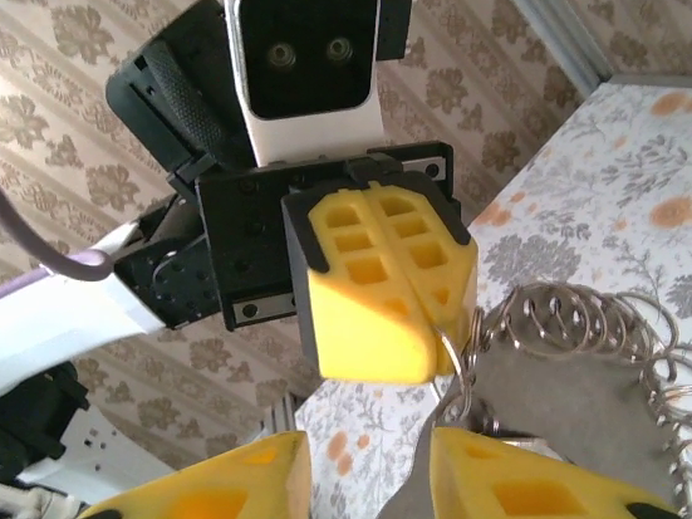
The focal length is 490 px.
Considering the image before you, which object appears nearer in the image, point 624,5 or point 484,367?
point 484,367

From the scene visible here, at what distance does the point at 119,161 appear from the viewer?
27.02 inches

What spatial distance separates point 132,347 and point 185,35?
0.674 metres

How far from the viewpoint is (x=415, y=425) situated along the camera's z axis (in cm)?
58.3

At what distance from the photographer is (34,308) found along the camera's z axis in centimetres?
31.1

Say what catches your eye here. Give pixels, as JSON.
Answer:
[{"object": "keyring", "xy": [666, 344]}]

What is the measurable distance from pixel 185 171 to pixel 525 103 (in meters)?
0.660

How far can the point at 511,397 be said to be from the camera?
0.403 ft

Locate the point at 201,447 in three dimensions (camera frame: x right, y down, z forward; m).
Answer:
(-0.259, 0.338, 0.883)

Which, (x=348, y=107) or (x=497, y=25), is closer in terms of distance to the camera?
(x=348, y=107)

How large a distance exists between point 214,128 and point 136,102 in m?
0.042

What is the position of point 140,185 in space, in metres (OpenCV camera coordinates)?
(-0.291, -0.105, 0.703)

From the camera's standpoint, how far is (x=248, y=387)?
856 millimetres

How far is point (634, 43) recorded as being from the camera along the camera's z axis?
64.7 centimetres

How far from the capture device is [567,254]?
0.561m

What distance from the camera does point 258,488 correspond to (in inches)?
2.73

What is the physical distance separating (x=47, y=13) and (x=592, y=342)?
2.362 feet

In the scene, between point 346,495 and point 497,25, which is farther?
point 497,25
